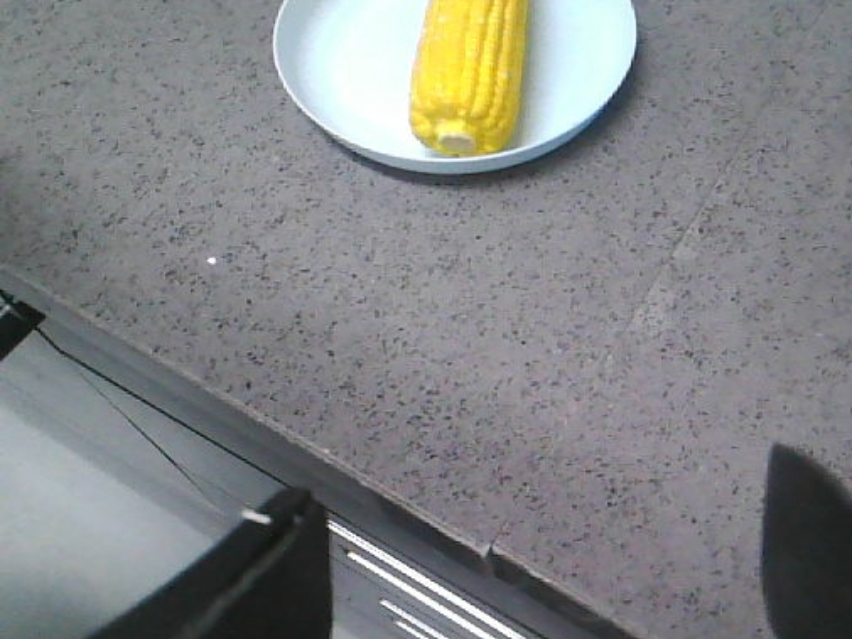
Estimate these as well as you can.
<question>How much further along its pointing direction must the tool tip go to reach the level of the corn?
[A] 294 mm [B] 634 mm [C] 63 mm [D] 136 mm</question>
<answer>[A]</answer>
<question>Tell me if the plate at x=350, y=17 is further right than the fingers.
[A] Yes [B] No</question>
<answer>[B]</answer>
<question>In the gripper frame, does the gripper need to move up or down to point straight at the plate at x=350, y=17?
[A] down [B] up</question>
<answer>[B]</answer>
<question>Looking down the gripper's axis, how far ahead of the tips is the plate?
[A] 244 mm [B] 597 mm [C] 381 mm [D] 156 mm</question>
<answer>[C]</answer>
